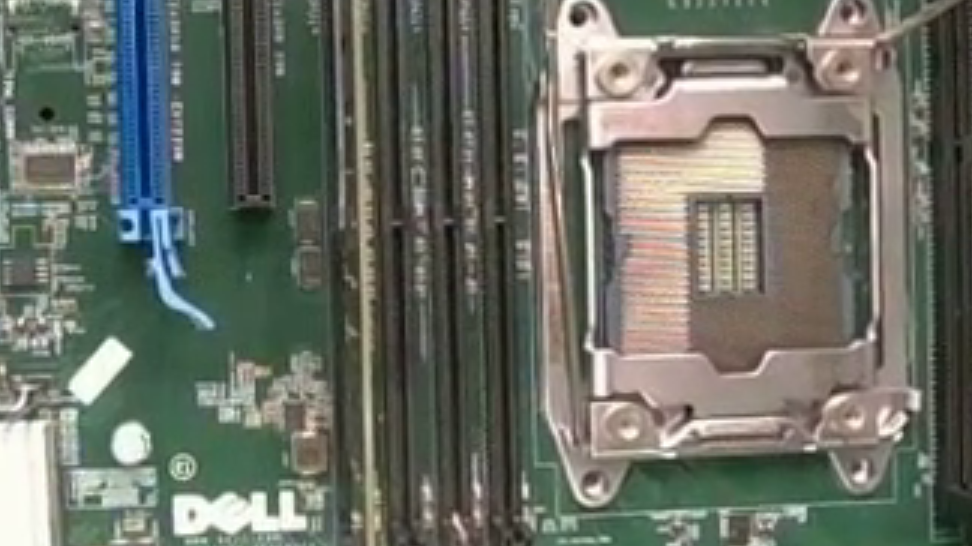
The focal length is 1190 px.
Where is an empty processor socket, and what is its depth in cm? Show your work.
Location: (724, 244)
Endpoints: (713, 39), (733, 453)
Size in pixels = √((733 - 713)² + (453 - 39)²) = 414 px
Physical size ≈ 8.3 cm
Depth = focal length × physical size / size in pixels = 1190 × 8.3 / 414 = 23.9 cm
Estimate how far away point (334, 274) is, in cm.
23.5
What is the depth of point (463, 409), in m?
0.235
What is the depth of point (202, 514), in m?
0.234
